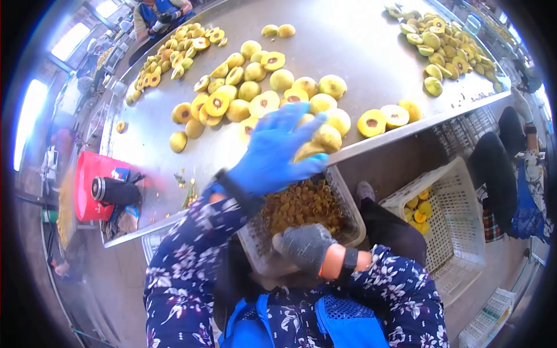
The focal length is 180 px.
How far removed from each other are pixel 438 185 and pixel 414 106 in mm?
540

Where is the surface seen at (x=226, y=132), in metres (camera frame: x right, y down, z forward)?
(-0.158, -0.120, 0.438)

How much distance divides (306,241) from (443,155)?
872mm

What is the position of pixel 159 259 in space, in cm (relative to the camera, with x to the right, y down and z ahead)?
(-17.8, 11.3, 18.2)

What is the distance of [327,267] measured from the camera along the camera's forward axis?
25.5 cm

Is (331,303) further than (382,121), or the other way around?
(382,121)

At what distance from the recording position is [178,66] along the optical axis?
504 mm

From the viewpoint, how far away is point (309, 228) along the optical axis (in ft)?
1.046

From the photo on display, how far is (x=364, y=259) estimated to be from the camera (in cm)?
24.8

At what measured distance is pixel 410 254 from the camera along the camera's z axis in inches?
9.80

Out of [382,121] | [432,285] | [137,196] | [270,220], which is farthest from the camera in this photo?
[270,220]

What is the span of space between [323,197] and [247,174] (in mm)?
531

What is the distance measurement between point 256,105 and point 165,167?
1.141ft

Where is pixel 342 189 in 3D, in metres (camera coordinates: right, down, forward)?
(0.161, 0.032, 0.492)

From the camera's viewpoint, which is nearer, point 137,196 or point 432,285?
point 432,285

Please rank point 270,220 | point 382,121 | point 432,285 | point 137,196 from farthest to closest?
point 270,220
point 137,196
point 382,121
point 432,285

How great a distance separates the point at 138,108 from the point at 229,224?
82.4 centimetres

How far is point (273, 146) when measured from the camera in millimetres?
235

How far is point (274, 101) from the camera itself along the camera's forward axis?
386 millimetres

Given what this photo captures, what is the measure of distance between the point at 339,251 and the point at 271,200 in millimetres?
512

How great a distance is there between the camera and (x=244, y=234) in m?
0.532

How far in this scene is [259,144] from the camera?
0.787 feet

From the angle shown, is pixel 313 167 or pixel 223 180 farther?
pixel 313 167
